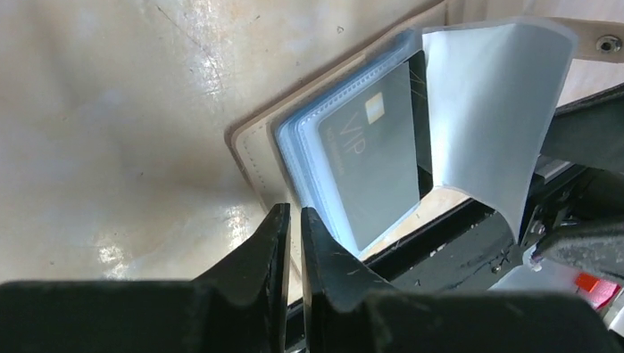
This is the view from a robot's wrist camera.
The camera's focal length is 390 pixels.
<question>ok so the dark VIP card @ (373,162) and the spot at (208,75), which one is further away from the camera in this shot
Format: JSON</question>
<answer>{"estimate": "dark VIP card @ (373,162)"}</answer>
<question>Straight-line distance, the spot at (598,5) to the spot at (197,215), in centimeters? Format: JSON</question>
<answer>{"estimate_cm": 28}</answer>
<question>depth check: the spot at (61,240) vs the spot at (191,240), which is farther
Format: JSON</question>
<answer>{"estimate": "spot at (191,240)"}</answer>
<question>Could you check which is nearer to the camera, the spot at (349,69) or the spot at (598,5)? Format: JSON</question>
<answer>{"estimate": "spot at (349,69)"}</answer>
